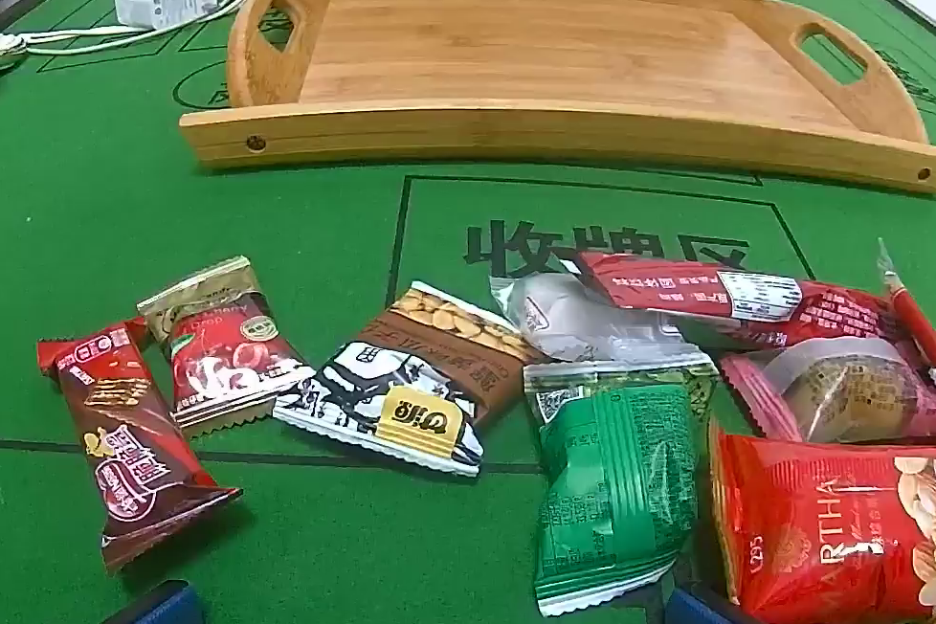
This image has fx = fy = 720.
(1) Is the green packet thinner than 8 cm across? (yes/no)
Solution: yes
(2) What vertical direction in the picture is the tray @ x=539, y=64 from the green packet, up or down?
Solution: up
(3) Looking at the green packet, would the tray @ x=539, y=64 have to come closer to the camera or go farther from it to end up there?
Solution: closer
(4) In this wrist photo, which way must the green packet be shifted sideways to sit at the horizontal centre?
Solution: left
